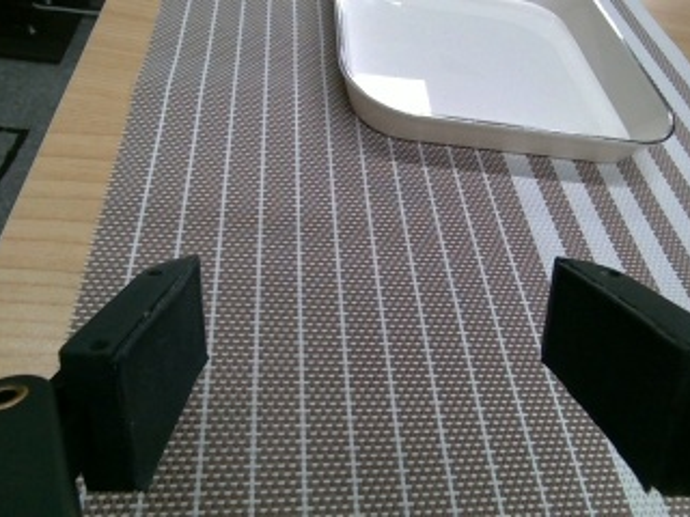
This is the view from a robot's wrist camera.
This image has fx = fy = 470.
- pixel column 294, row 100-the striped placemat at column 330, row 281 closer to camera: striped placemat at column 330, row 281
- pixel column 37, row 130 range from camera (cm): 98.6
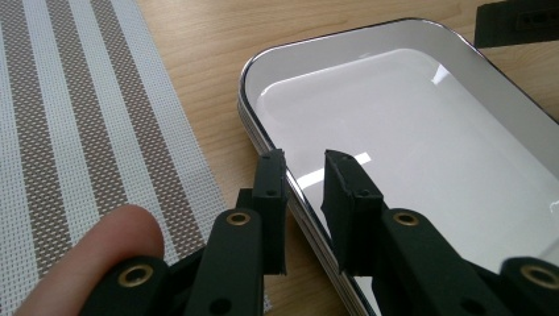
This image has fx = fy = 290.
- the tray at column 396, row 124-pixel column 509, row 71 closer to camera: tray at column 396, row 124
- pixel column 199, row 132 range from camera (cm): 14.5
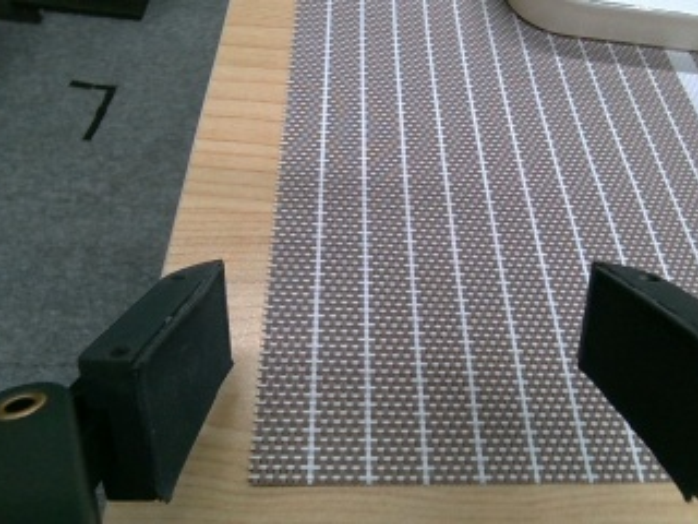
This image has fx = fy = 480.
- the grey carpet floor at column 9, row 219-the counter at column 219, row 173 closer to camera: counter
- pixel column 214, row 367 range from camera (cm): 8.6
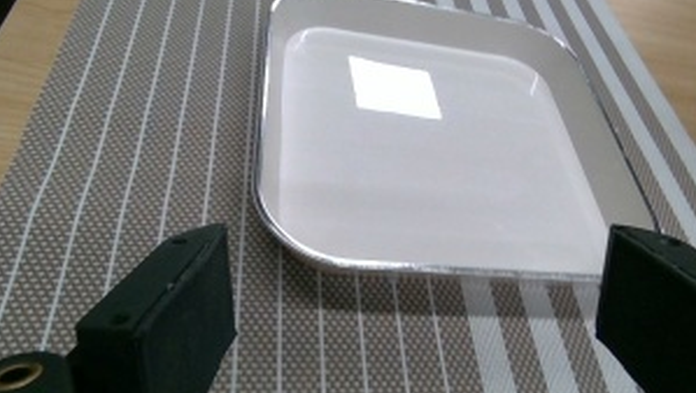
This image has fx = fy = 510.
- pixel column 89, row 280-pixel column 133, row 187 closer to camera: pixel column 89, row 280
- the tray at column 427, row 145 range from camera (cm): 21.6
